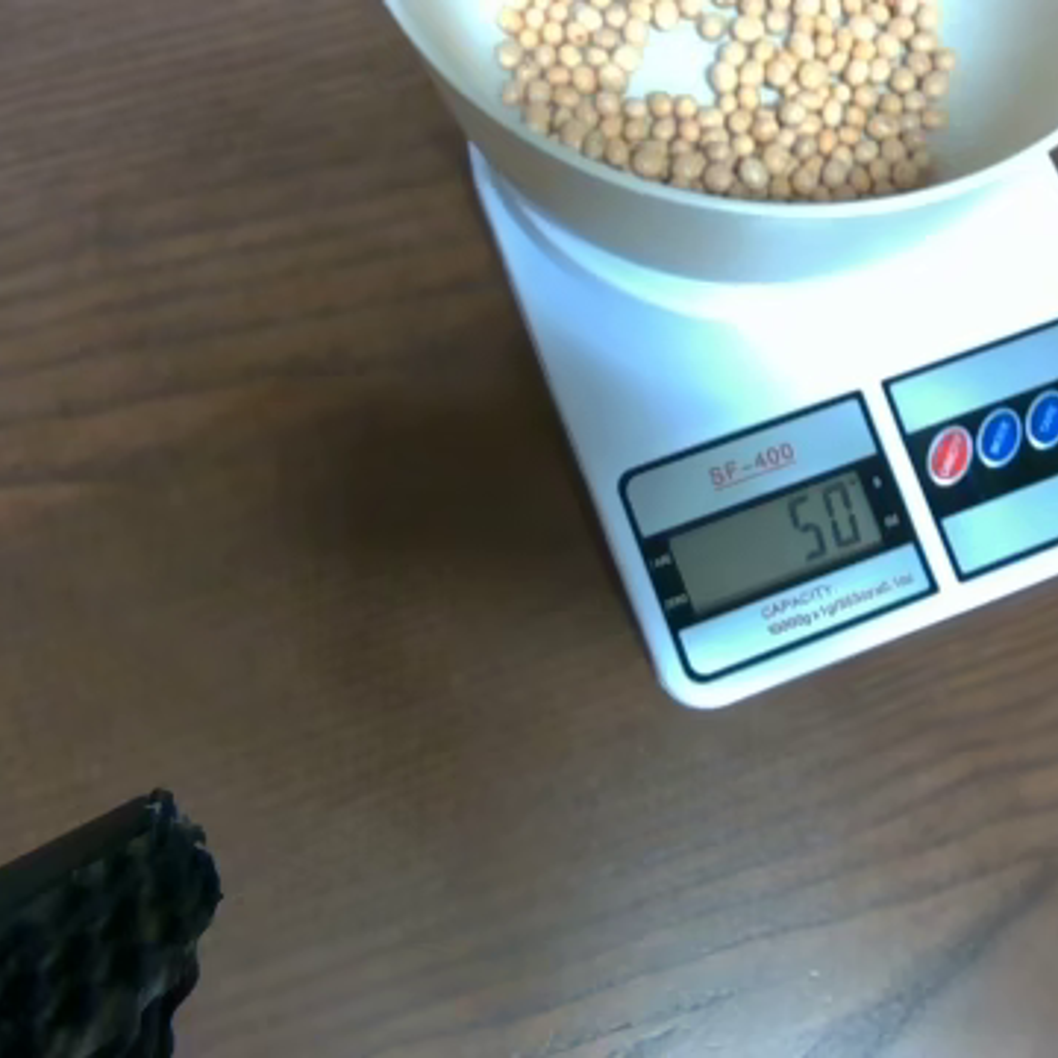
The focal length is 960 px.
Length of the display? Tell me briefly.
Answer: I'd guess 5.0 cm.
open gripper how much for the display? Tell me briefly.
Answer: Maybe 2.0 cm.
